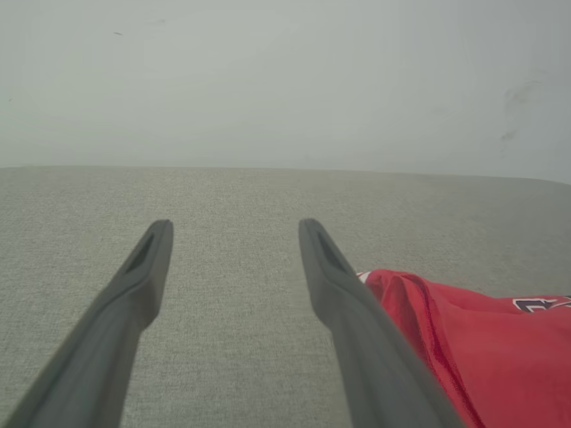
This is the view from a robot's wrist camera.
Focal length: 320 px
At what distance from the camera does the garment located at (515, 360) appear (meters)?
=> 0.195
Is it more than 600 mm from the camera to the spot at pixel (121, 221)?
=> Nope.
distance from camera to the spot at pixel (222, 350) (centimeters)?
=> 21.5
